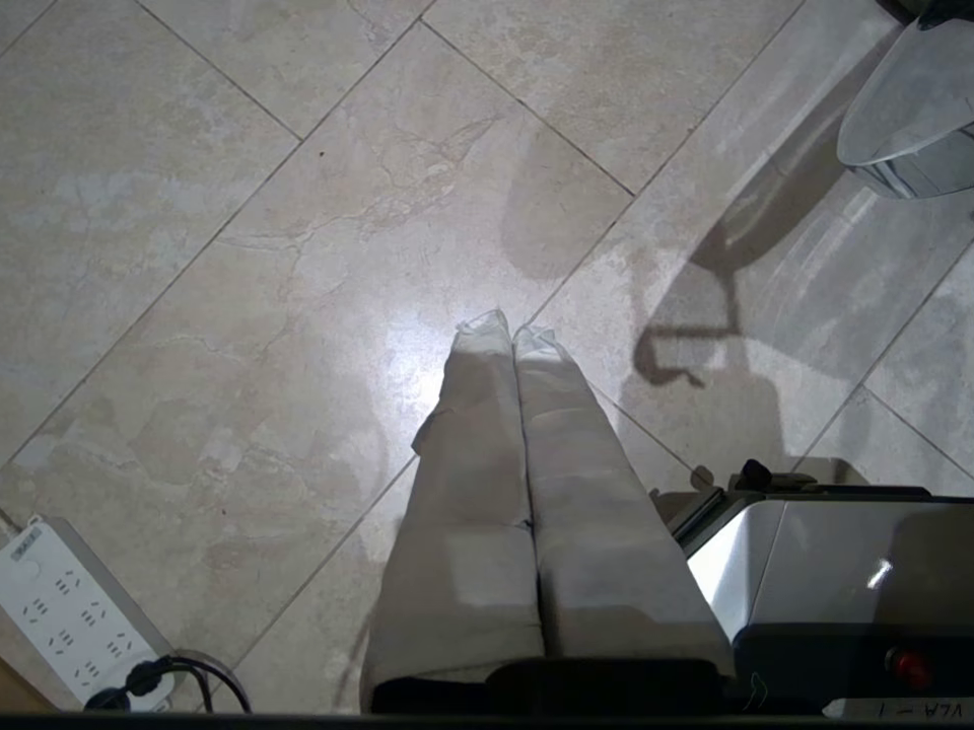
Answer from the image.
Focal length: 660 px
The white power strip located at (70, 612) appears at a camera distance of 69.9 cm.
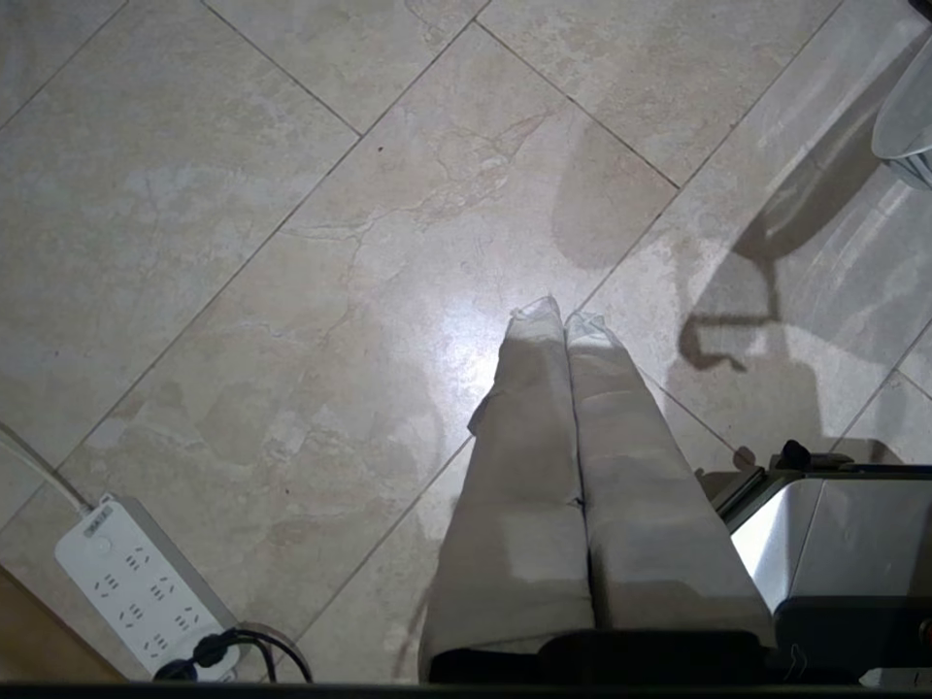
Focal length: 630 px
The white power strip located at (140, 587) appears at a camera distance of 69.9 cm.
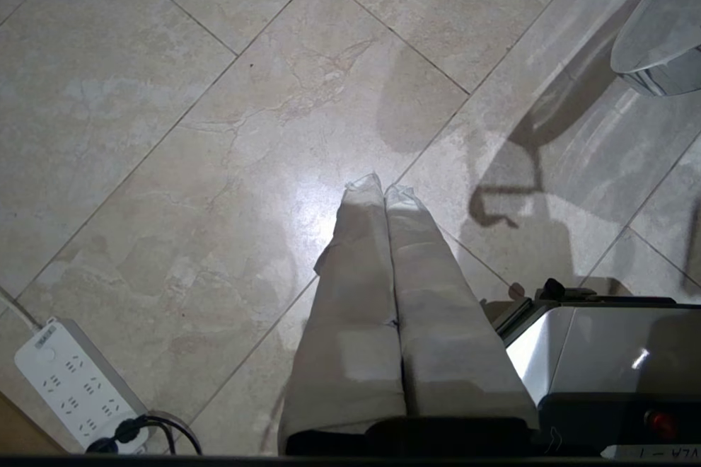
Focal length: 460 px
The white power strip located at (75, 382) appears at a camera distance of 69.9 cm.
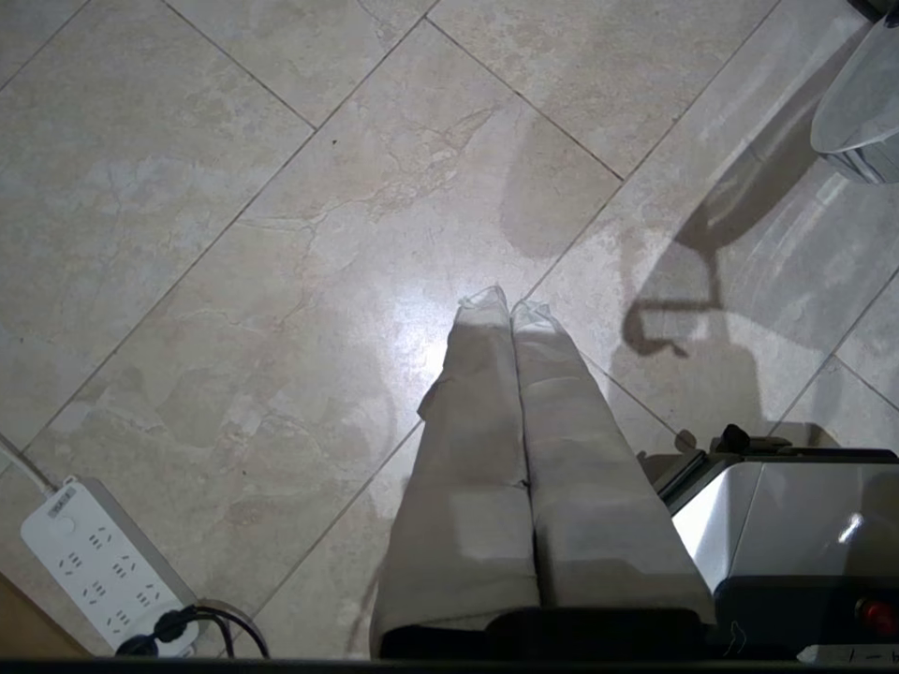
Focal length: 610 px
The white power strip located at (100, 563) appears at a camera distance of 69.9 cm.
